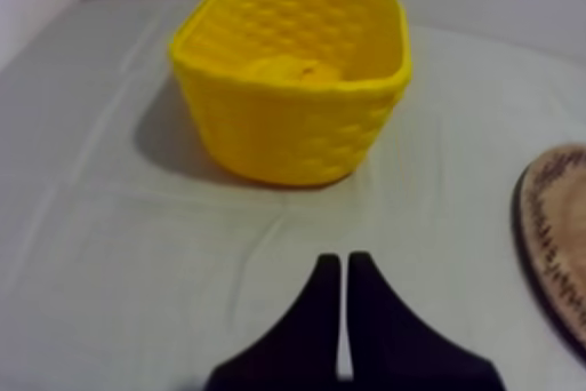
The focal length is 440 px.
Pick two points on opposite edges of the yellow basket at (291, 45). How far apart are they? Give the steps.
Real size ≈ 17.7 cm
Opposite edges: (178, 78), (409, 78)
Size in pixels = 409 - 178 = 231 px
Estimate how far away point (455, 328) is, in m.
0.311
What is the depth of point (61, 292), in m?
0.280
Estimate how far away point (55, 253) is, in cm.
30.4
